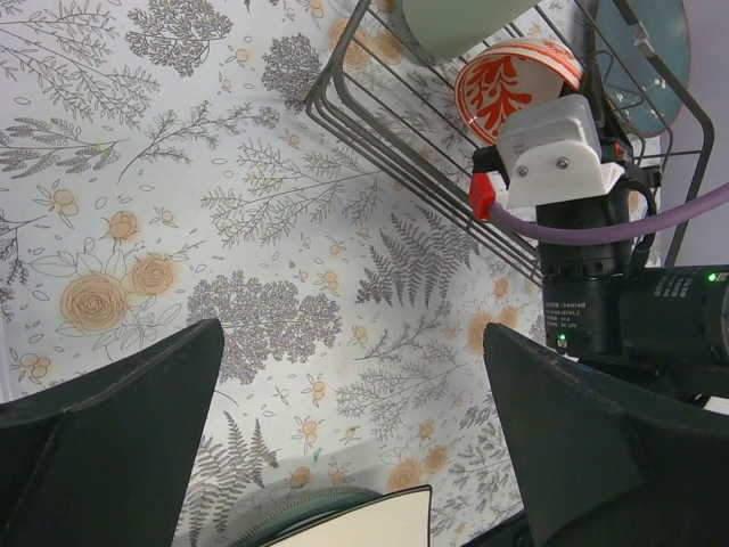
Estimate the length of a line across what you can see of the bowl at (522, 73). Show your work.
True span ≈ 10.3 cm
Opposite edges: (462, 115), (565, 47)
Span in pixels = √((565 - 462)² + (115 - 47)²) = 123 px
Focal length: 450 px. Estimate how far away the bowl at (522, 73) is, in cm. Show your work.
Depth = focal length × true span / span in pixels = 450 × 10.3 / 123 = 37.7 cm
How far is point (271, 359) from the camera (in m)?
0.367
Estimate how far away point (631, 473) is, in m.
0.069
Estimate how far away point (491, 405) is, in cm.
50.1
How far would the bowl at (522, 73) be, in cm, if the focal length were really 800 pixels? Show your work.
Depth = focal length × true span / span in pixels = 800 × 10.3 / 123 = 67.0 cm
